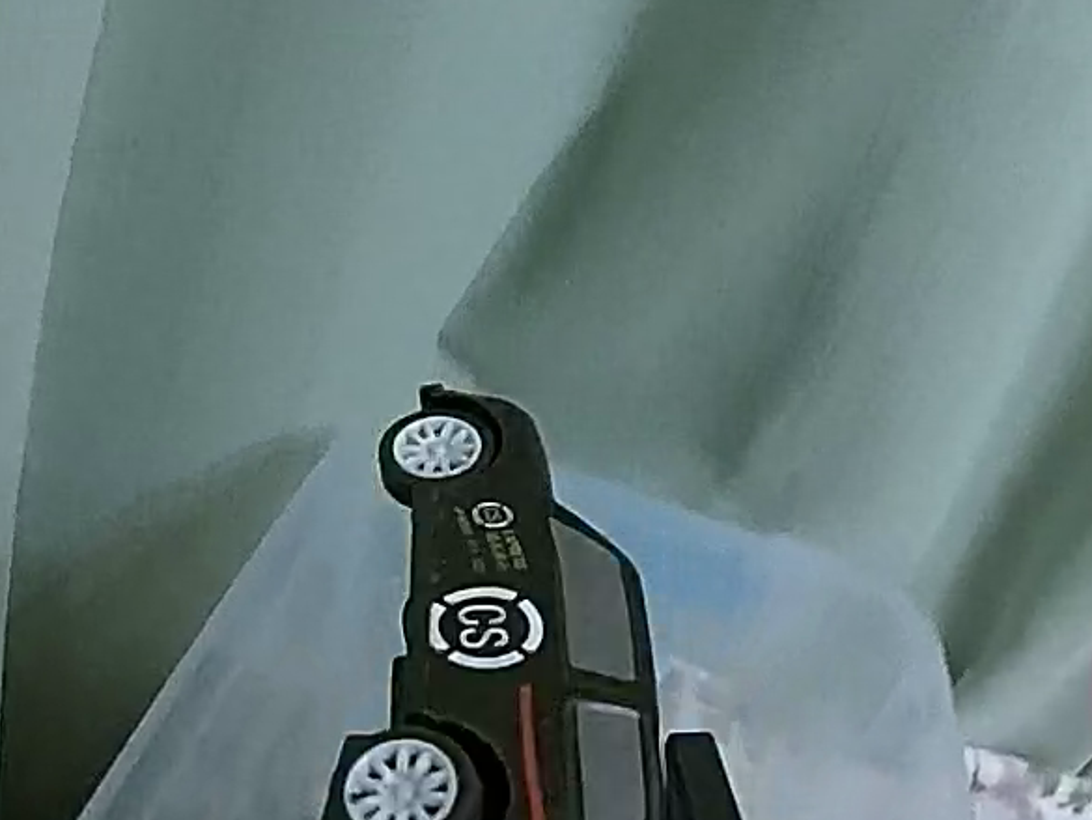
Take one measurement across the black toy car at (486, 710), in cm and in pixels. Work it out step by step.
Real size ≈ 2.6 cm
Edge pixels: (391, 710), (656, 710)
Apparent size = 656 − 391 = 265 px
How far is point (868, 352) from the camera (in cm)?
44.4
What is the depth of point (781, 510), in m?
0.495
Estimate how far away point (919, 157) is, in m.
0.395
